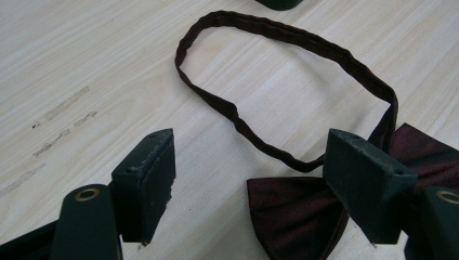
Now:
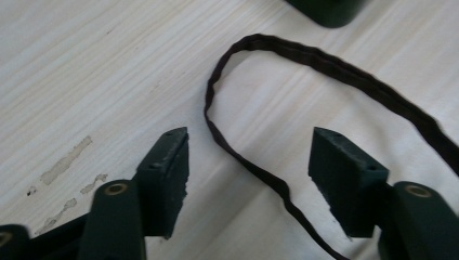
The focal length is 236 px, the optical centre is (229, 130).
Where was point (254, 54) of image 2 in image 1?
[220, 29]
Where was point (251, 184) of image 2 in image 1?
[210, 115]
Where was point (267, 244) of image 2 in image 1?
[221, 159]
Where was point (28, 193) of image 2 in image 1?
[33, 126]
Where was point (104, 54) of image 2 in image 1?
[107, 33]
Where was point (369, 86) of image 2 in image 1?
[307, 42]
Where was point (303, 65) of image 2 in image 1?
[257, 34]
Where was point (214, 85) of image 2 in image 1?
[187, 49]
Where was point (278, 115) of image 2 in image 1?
[236, 67]
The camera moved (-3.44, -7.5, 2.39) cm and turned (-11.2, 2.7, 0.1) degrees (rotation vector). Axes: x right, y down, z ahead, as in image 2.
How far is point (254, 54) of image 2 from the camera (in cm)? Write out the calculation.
Same point in image 1: (220, 29)
Lens distortion: small
With the camera's turn undone = (220, 29) rotated by (11.2, -2.7, -0.1) degrees = (207, -32)
Parallax in y = -32 - 54 = -86 px
Pixels from centre = -32 - 130 = -162 px
Depth = (focal length * move down - pixels from centre * move ahead) / parallax = (236 * (-7.5) - (-162) * 2.39) / (-86) = (-1770 - (-387.18)) / (-86) = -1382.82 / (-86) = 16.1 cm
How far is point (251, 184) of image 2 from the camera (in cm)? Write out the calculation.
Same point in image 1: (210, 115)
Lens distortion: small
With the camera's turn undone = (210, 115) rotated by (11.2, -2.7, -0.1) degrees = (198, 67)
Parallax in y = 67 - 184 = -117 px
Pixels from centre = 67 - 130 = -63 px
Depth = (focal length * move down - pixels from centre * move ahead) / parallax = (236 * (-7.5) - (-63) * 2.39) / (-117) = (-1770 - (-150.57)) / (-117) = -1619.43 / (-117) = 13.8 cm
